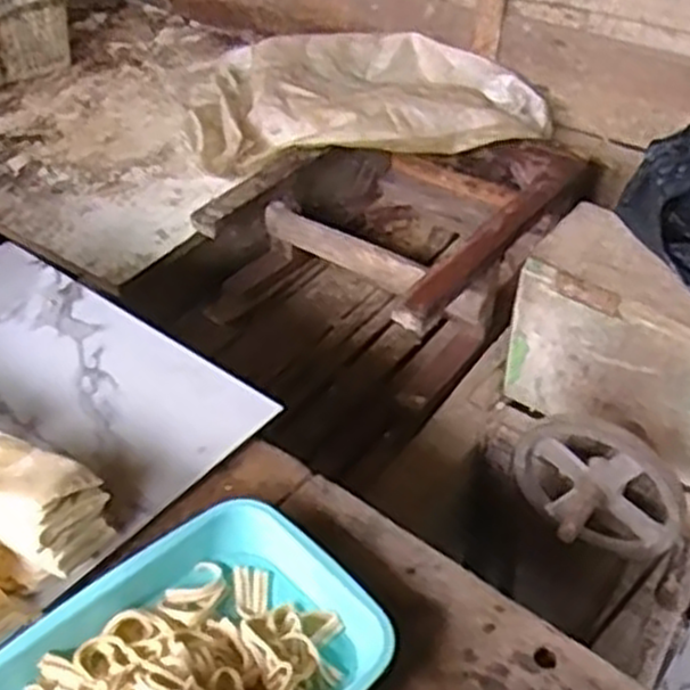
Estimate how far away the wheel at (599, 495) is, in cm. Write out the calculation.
Edge pixels: (518, 488), (682, 489)
Physical size ≈ 17.9 cm
Size in pixels = √((682 − 518)² + (489 − 488)²) = 164 px
Focal length ≈ 900 px
Depth = focal length × physical size ÷ size in pixels = 900 × 17.9 ÷ 164 = 98.2 cm
